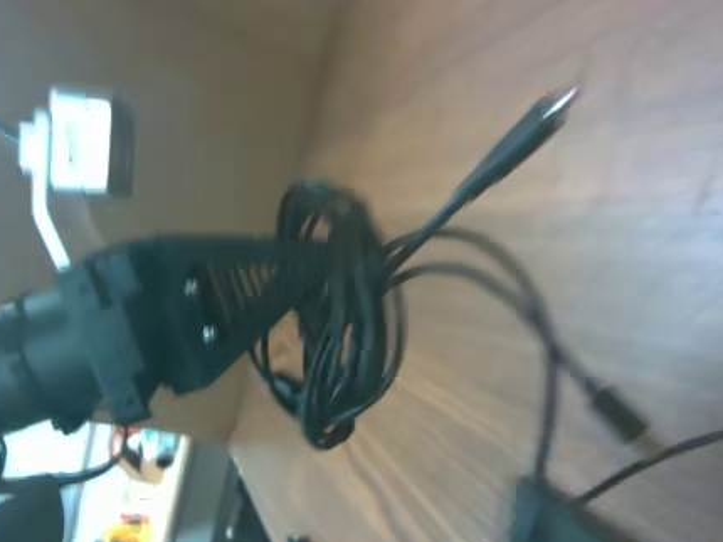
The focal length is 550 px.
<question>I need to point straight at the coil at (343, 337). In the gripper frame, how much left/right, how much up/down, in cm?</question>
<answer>1.9 cm right, 3.4 cm down.</answer>
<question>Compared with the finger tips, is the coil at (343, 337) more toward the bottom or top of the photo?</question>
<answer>Top.</answer>
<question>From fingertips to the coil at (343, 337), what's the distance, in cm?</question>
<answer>13.1 cm.</answer>
